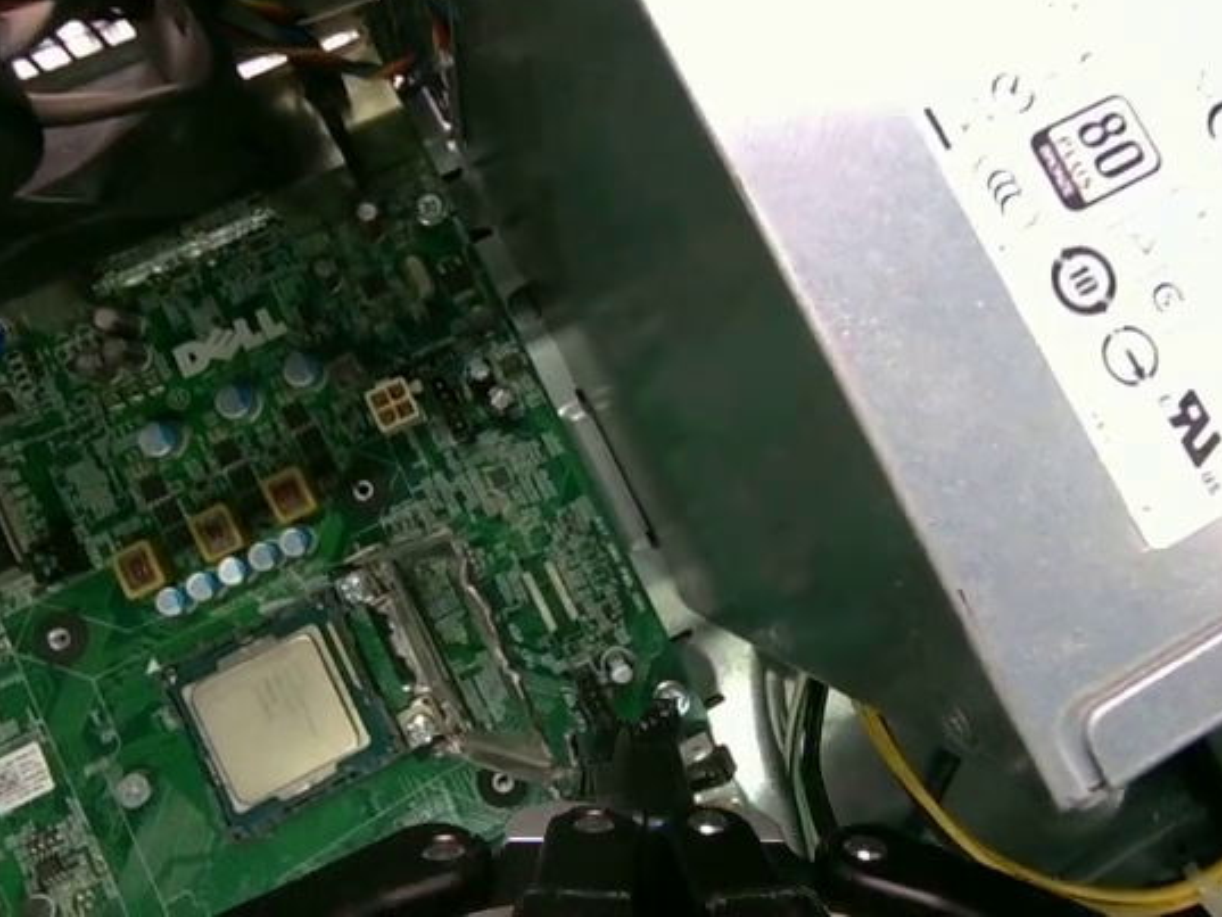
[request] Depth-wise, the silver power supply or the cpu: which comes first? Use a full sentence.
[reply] Of the silver power supply and the cpu, nearest the camera position is the silver power supply.
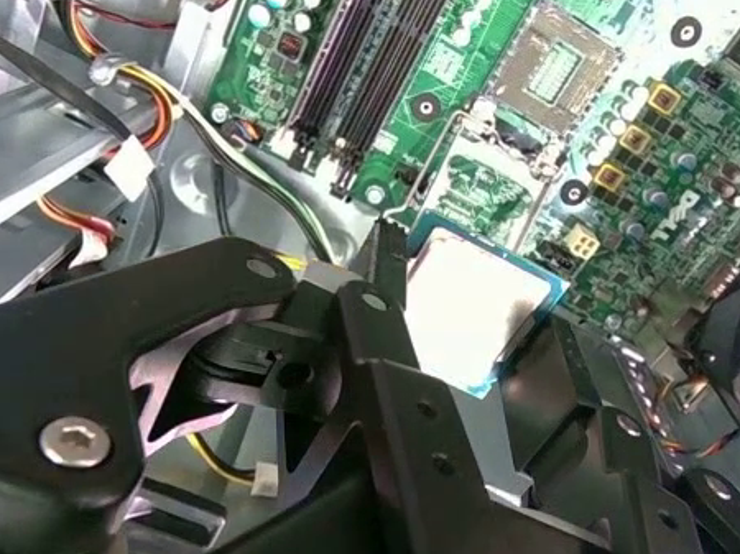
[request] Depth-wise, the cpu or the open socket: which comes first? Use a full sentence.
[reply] Of the cpu and the open socket, nearest the camera position is the cpu.
